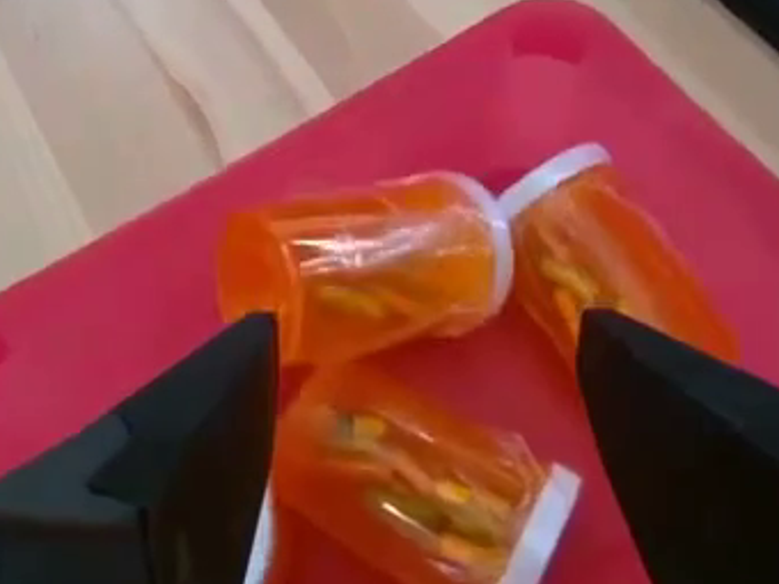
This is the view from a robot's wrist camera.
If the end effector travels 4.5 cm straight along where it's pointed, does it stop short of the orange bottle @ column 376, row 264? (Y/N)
Y
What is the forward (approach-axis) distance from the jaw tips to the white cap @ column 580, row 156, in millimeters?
103
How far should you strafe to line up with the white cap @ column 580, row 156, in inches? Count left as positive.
-1.8
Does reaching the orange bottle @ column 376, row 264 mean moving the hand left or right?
left
